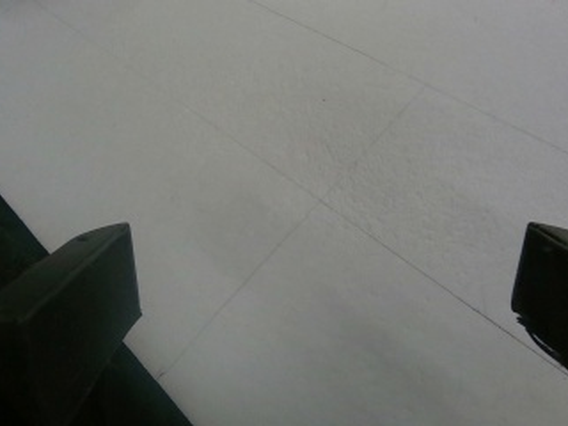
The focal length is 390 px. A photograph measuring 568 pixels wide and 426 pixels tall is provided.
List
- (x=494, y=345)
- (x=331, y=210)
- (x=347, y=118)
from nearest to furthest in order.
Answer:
(x=494, y=345), (x=331, y=210), (x=347, y=118)

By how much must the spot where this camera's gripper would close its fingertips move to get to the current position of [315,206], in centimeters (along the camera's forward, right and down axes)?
(7.8, 0.5, -0.9)

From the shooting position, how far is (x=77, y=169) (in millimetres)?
223

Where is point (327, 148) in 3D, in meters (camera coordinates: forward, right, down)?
(0.204, 0.023, -0.034)

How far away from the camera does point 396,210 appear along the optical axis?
18.3 cm

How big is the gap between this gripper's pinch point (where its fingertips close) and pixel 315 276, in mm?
67

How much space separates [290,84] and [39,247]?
0.165 meters

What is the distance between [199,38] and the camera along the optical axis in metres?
0.258

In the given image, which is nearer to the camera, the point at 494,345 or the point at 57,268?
the point at 57,268

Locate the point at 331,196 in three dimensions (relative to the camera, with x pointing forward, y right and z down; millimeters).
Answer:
(192, 23, -8)

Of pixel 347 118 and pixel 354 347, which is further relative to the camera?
pixel 347 118

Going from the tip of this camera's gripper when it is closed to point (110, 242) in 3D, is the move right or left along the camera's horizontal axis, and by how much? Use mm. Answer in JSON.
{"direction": "left", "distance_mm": 45}

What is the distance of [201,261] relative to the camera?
0.186m

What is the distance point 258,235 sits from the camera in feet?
0.618

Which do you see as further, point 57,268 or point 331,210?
point 331,210

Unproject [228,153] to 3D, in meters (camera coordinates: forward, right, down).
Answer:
(0.212, -0.030, -0.033)

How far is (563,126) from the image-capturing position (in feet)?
0.622

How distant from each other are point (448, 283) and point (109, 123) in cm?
20.8

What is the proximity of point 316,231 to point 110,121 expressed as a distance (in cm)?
14.6

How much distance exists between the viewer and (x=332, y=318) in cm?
16.6

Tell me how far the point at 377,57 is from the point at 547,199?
12.1 cm

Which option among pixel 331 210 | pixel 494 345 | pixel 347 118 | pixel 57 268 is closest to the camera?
pixel 57 268

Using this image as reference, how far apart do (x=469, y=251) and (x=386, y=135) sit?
72mm

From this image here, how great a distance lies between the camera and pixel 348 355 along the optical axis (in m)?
0.158

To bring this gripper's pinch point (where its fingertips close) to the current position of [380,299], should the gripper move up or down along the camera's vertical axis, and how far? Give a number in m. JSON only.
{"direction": "down", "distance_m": 0.031}

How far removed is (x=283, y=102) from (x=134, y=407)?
0.169m

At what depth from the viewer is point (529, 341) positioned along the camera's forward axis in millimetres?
151
